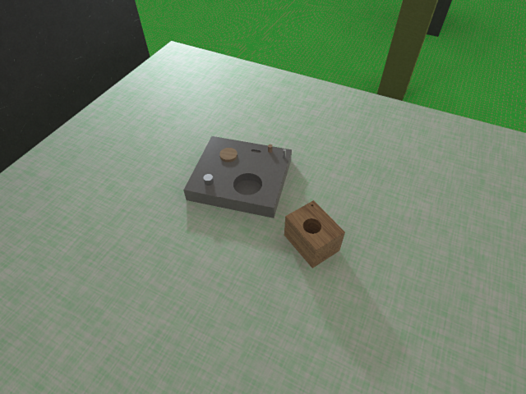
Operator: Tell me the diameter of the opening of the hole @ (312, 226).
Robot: ~0.027 meters
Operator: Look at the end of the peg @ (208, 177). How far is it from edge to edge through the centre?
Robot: ~0.015 meters
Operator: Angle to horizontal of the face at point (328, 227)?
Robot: ~0°
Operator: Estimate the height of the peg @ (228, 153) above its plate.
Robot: ~0.006 meters
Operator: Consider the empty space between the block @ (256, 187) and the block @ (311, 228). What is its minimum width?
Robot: ~0.036 meters
